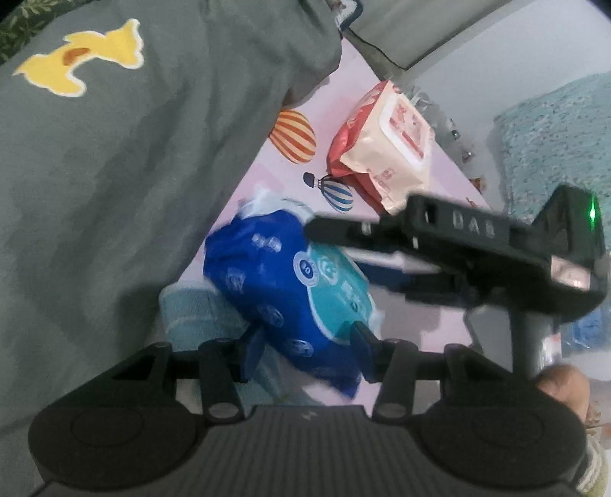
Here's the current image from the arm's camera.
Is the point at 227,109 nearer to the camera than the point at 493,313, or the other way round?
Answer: point at 493,313
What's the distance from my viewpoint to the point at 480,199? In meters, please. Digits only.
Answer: 0.532
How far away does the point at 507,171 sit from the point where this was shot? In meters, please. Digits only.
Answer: 1.300
